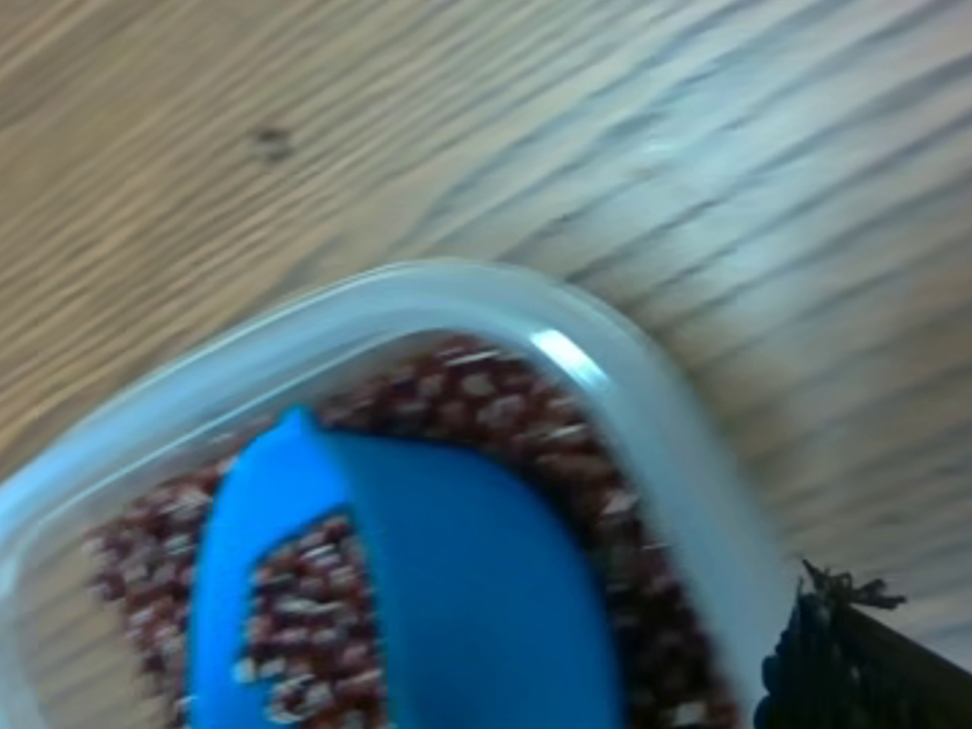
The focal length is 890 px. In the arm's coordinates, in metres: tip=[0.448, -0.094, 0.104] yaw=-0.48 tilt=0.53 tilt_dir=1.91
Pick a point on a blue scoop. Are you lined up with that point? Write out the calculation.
Blue scoop: at (501, 662)
Spot straight below the gripper: (535, 479)
Gap right in the image ≈ 0.001 m
Gap up in the image ≈ -0.023 m
Image right, in the arm's axes = (cos(yaw), sin(yaw)) = (cos(-0.48), sin(-0.48)) = (0.887, -0.462)
Image up, in the arm's axes = (-sin(yaw), cos(yaw)) = (0.462, 0.887)
Move = gap right × image right + gap up × image up = 0.001 × (0.887, -0.462) + (-0.023) × (0.462, 0.887) = (-0.010, -0.021) m
Target = tip + move = (0.448, -0.094) + (-0.010, -0.021) = (0.438, -0.115) m
Length of the move = √((-0.010)² + (-0.021)²) = 0.023 m
Lined up (within 0.02 m)? 0.023 ≥ 0.02, so no
